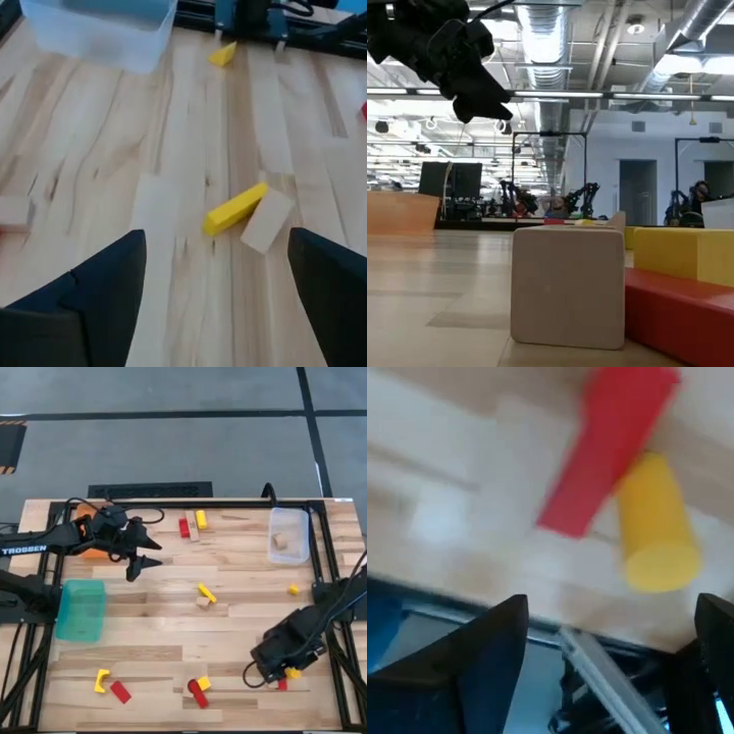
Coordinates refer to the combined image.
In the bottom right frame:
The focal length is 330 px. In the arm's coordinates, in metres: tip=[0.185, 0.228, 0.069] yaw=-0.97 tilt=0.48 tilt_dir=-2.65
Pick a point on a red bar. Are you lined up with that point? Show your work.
Red bar: at (609, 444)
Spot straight below the gripper: (612, 495)
Offset right in the picture ≈ -0.004 m
Offset up in the picture ≈ 0.019 m
Picture right, in the arm's axes = (cos(yaw), sin(yaw)) = (cos(-0.97), sin(-0.97)) = (0.565, -0.825)
Picture up, in the arm's axes = (-sin(yaw), cos(yaw)) = (0.825, 0.565)
Move = offset right × picture right + offset up × picture up = -0.004 × (0.565, -0.825) + 0.019 × (0.825, 0.565) = (0.013, 0.014) m
Target = tip + move = (0.185, 0.228) + (0.013, 0.014) = (0.198, 0.242) m
Distance to move = √(0.013² + 0.014²) = 0.019 m
Lined up (within 0.02 m)? 0.019 < 0.02, so yes
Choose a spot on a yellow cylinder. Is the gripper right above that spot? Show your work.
Yellow cylinder: at (660, 535)
Spot straight below the gripper: (612, 495)
Offset right in the picture ≈ 0.016 m
Offset up in the picture ≈ 0.005 m, after correcting for the viewing angle (in raw pixels, the point is below the landing spot)
Picture right, in the arm's axes = (cos(yaw), sin(yaw)) = (cos(-0.97), sin(-0.97)) = (0.565, -0.825)
Picture up, in the arm's axes = (-sin(yaw), cos(yaw)) = (0.825, 0.565)
Move = offset right × picture right + offset up × picture up = 0.016 × (0.565, -0.825) + 0.005 × (0.825, 0.565) = (0.013, -0.010) m
Target = tip + move = (0.185, 0.228) + (0.013, -0.010) = (0.198, 0.218) m
Distance to move = √(0.013² + (-0.010)²) = 0.016 m
Lined up (within 0.02 m)? 0.016 < 0.02, so yes
